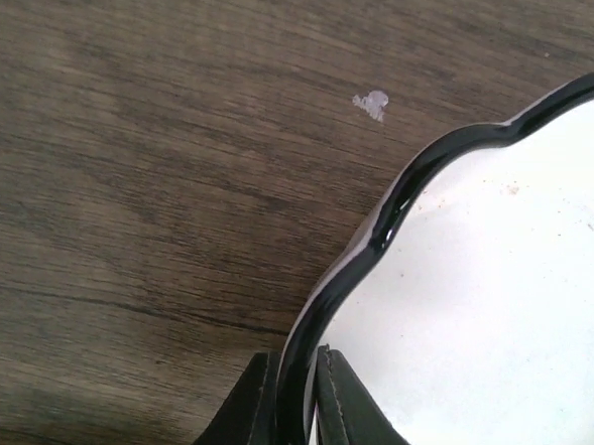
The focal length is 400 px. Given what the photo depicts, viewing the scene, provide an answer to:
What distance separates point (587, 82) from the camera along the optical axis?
117 millimetres

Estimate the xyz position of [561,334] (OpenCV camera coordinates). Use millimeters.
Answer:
(78, 33, 115)

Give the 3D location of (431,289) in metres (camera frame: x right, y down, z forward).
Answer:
(0.037, 0.018, 0.107)

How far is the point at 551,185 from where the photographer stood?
0.365 feet

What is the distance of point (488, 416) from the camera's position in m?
0.112

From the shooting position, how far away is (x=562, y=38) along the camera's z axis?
11.6 cm

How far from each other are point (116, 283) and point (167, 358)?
2.4 cm

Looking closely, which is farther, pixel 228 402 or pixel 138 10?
pixel 138 10

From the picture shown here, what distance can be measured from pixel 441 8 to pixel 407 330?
89mm

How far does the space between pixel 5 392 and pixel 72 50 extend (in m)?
0.085

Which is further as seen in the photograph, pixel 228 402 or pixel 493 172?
pixel 493 172

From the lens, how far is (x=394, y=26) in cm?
10.7

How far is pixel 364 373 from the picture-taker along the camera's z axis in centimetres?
10.5

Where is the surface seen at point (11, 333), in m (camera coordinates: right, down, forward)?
(-0.070, 0.027, 0.095)

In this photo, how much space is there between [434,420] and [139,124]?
0.112 metres

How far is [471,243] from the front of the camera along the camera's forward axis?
0.356ft

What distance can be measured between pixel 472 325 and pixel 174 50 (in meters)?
0.108

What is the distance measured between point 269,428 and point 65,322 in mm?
61

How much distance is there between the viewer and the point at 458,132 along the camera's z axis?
0.111 m

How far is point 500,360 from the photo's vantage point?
0.112 meters
